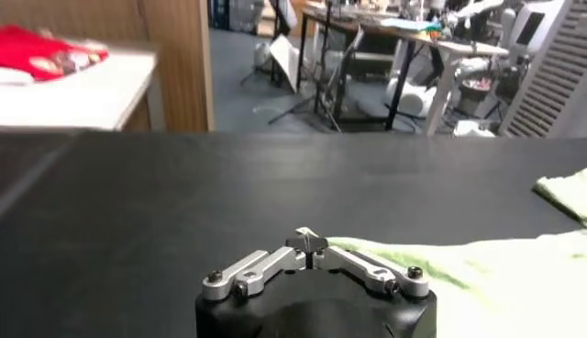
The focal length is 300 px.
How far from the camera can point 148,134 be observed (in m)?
0.394

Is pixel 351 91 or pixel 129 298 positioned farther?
pixel 351 91

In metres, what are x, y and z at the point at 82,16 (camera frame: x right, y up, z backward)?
(-0.686, 0.497, -0.965)

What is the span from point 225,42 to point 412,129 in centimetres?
346.5

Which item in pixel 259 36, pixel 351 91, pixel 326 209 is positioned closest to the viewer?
pixel 326 209

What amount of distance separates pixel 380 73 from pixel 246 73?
5.502 feet

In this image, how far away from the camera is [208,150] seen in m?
0.378

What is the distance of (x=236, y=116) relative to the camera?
2.452 metres

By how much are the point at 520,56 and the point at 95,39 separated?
1769 mm

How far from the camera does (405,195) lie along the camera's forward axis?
1.129 ft

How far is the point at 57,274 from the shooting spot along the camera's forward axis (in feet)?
0.700

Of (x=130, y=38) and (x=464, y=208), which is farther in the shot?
(x=130, y=38)

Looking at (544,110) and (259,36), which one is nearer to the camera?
(544,110)

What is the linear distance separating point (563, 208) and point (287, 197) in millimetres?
332

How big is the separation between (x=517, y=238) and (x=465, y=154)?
171 mm

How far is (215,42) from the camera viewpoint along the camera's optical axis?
4674mm

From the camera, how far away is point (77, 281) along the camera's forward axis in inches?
8.30

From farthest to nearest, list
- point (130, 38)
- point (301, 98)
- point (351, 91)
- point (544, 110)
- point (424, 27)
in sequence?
point (351, 91) > point (301, 98) > point (424, 27) > point (544, 110) > point (130, 38)

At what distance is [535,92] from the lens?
1.283 m

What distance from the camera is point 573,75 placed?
1117 millimetres

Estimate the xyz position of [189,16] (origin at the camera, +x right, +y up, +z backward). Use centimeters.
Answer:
(-25.8, 37.8, -73.8)

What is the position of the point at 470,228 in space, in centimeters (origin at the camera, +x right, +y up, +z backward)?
(18.2, -6.0, -30.7)

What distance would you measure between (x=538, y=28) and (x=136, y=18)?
1922 millimetres
